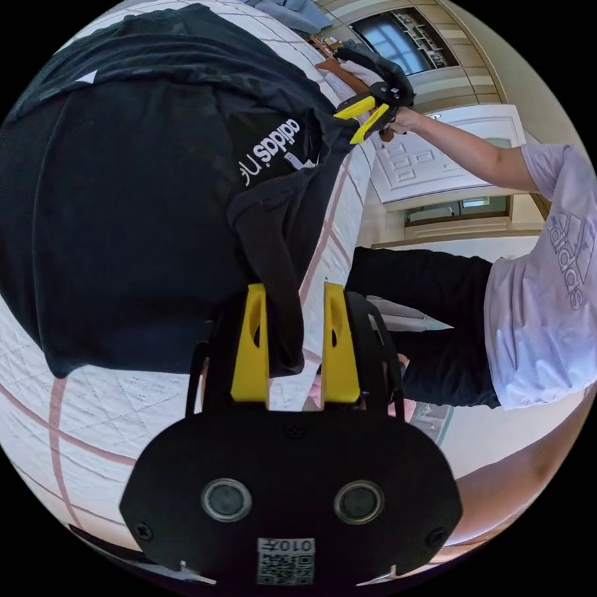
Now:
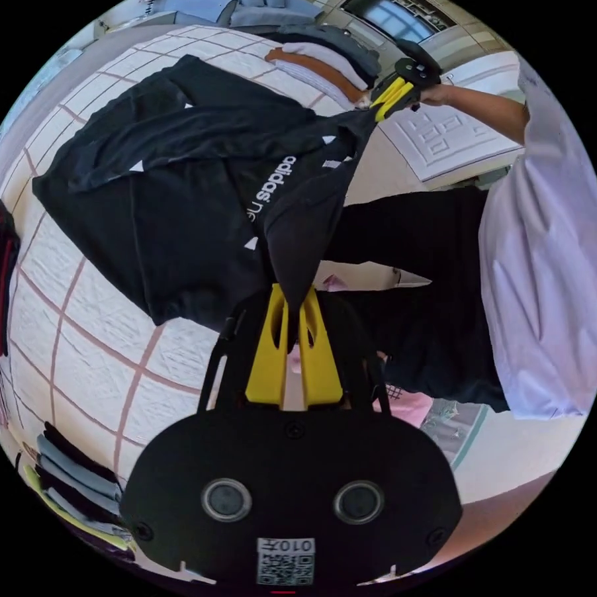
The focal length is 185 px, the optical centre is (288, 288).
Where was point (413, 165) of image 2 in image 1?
[377, 187]
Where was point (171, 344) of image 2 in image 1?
hidden
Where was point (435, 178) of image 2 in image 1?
[396, 201]
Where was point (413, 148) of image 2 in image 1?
[383, 172]
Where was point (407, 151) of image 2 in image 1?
[376, 175]
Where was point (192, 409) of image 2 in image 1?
hidden
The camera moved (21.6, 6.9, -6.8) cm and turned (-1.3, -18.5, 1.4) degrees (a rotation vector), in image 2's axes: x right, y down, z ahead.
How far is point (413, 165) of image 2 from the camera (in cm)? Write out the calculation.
Same point in image 1: (377, 187)
Lens distortion: too large to triangulate
Depth by eye: about 141.1 cm
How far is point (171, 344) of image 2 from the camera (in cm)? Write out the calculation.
Same point in image 1: hidden, so can't triangulate
Depth by eye: about 24.1 cm
